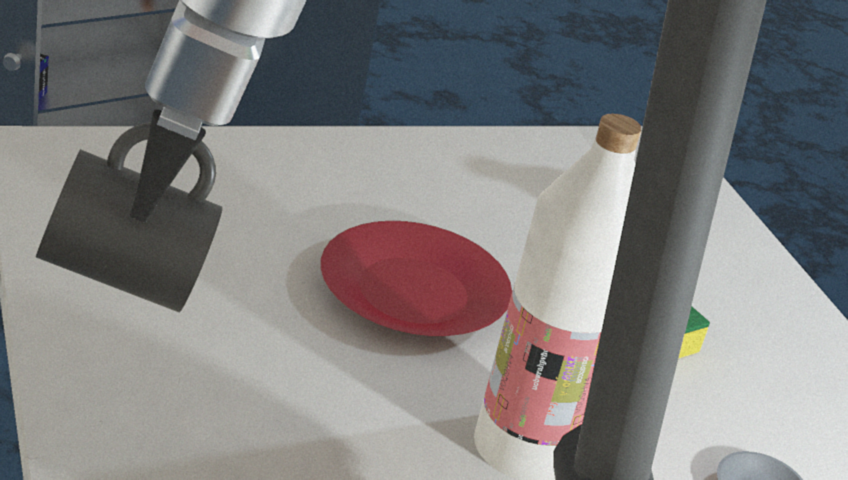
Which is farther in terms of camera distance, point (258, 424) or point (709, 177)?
point (258, 424)

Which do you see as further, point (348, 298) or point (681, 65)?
point (348, 298)

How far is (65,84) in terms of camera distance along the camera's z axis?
8.878 feet

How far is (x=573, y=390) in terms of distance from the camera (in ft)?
3.60

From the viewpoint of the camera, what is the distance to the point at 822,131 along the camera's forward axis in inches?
140.64

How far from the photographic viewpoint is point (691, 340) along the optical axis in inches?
51.94

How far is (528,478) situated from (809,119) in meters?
2.68

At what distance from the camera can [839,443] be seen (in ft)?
4.15

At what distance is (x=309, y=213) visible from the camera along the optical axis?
1.42 meters

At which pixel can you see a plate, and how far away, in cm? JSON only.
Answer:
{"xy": [416, 278], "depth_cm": 135.1}

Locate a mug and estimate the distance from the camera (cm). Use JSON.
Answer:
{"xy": [125, 242], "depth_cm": 81.3}

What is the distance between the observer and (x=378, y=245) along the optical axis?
137.4 centimetres

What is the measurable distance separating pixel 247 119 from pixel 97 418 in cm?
174.0

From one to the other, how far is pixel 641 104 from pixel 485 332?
2.29 meters

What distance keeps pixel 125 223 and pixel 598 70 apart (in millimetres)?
2914

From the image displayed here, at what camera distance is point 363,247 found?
1.36 m

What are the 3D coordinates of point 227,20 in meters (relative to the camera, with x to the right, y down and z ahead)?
(-0.101, -0.113, 0.727)

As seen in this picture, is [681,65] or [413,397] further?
[413,397]

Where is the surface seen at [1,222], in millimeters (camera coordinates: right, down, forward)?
(-391, -16, 1310)
